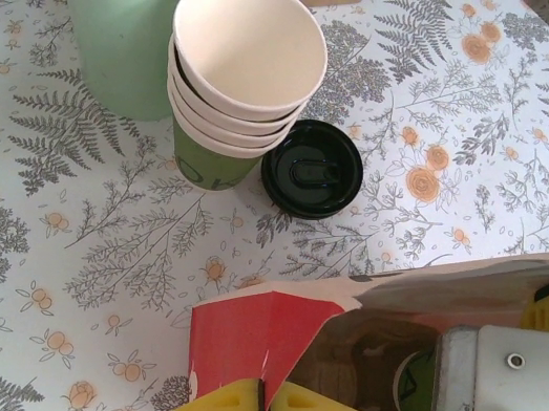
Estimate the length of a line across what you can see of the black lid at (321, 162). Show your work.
True size ≈ 9.1 cm
Opposite edges: (280, 208), (347, 136)
Size in pixels = sqrt((347 - 280)^2 + (208 - 136)^2) = 98 px
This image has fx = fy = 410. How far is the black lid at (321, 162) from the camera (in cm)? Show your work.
Distance from the camera = focal length * true size / size in pixels = 410 * 9.1 / 98 = 38.1 cm
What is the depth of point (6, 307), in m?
0.302
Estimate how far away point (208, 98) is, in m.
0.219
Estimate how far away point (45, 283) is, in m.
0.313
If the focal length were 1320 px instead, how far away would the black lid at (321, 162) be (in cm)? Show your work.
Distance from the camera = focal length * true size / size in pixels = 1320 * 9.1 / 98 = 122.6 cm
